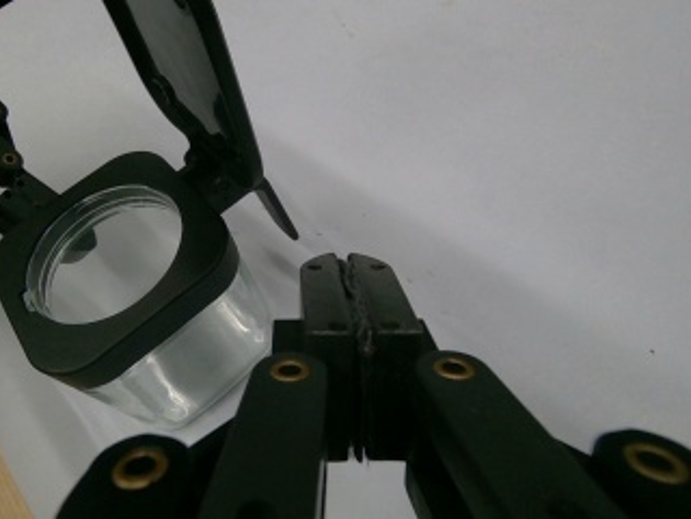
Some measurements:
- closer to camera: the surface at x=627, y=318 or the surface at x=80, y=366?
- the surface at x=80, y=366
- What distance is the surface at x=568, y=314 from the camera at?
- approx. 209 millimetres
- Say whether the surface at x=381, y=143 sits closer to the lens than the surface at x=331, y=48 does.
- yes
- How far away does the surface at x=575, y=78 sit from the point where this was shot?
- approx. 281 millimetres
- Can you tell how far the surface at x=163, y=195 is from the camera?
- approx. 162 millimetres
